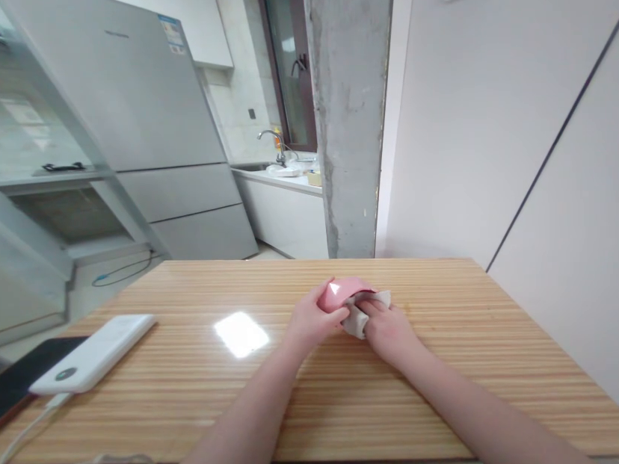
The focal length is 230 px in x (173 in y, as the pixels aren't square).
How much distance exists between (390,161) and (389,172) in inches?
1.72

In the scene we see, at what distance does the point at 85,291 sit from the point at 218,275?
2.005 metres

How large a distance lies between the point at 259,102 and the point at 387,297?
232.1cm

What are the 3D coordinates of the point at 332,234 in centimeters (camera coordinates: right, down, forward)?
(10.6, 1.8, 98.9)

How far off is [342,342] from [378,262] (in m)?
0.303

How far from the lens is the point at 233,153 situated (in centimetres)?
255.8

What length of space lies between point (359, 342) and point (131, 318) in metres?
0.415

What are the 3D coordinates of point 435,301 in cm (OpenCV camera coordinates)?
(26.6, 19.4, 44.0)

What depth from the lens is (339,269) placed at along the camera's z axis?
1.980ft

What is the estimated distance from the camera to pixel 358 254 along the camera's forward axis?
2.985 ft

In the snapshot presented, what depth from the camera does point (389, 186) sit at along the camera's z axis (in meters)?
0.713

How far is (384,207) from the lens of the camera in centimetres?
76.0

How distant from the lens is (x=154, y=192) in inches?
57.71

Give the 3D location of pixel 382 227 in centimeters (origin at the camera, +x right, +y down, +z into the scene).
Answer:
(26.6, -1.9, 80.7)

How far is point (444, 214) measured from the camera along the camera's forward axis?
0.700 m

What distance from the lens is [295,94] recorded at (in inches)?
72.26

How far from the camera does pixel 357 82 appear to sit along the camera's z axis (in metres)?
0.592
